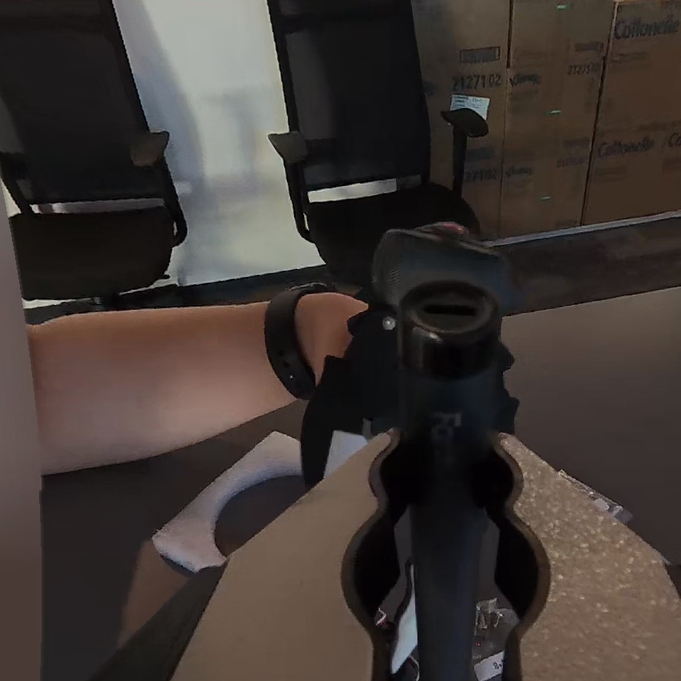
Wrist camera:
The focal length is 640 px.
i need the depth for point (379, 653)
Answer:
approx. 2.9 inches
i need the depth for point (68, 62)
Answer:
approx. 88.6 inches
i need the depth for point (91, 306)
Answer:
approx. 101.6 inches
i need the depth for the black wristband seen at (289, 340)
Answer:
approx. 14.8 inches
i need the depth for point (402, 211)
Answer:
approx. 88.5 inches
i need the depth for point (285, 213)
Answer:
approx. 105.0 inches
